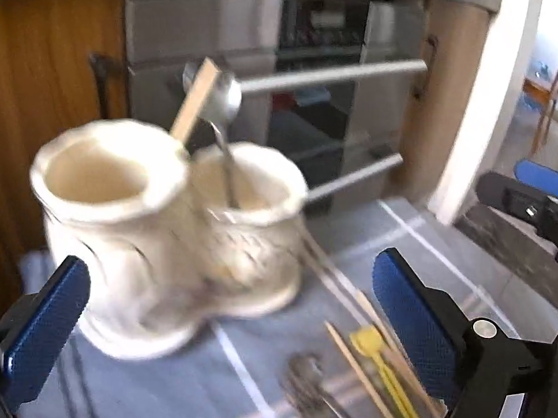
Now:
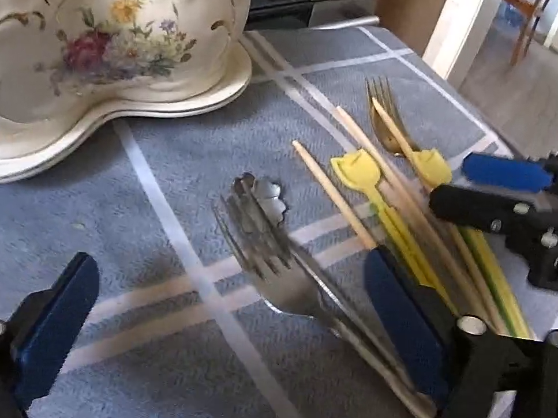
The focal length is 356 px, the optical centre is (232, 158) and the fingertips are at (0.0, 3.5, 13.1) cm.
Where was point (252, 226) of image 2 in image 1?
[299, 385]
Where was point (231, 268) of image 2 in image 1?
[286, 409]
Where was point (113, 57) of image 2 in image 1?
[214, 290]
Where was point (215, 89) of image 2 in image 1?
[275, 294]
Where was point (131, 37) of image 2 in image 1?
[227, 282]
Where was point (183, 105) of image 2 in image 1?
[255, 308]
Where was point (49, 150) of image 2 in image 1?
[169, 340]
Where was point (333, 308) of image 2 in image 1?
out of view
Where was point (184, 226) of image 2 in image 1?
[257, 385]
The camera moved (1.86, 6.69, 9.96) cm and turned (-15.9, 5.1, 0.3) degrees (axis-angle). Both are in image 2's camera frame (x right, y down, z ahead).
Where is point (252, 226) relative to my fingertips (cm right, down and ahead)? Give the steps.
Same point in image 1: (299, 385)
Lens distortion: too large to triangulate
Depth by eye ≈ 16.1 cm
Right of the camera = (x - centre x) · depth / focal length = (252 - 232) · 16.1 / 356 = 0.9 cm
Down from the camera = (y - centre y) · depth / focal length = (226 - 158) · 16.1 / 356 = 3.1 cm
Offset = (right, down, depth) - fingertips = (0.9, 3.1, 16.1) - (0.0, 3.5, 13.1) = (0.9, -0.4, 3.0) cm
Between the fingers? no
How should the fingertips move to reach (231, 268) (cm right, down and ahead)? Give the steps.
Same point in image 1: (286, 409)
Lens distortion: too large to triangulate
Depth by eye ≈ 14.6 cm
Right of the camera ≈ -0.1 cm
Down from the camera ≈ 4.7 cm
Offset = (right, down, depth) - fingertips = (-0.1, 4.7, 14.6) - (0.0, 3.5, 13.1) = (-0.1, 1.2, 1.5) cm
Between the fingers? maybe
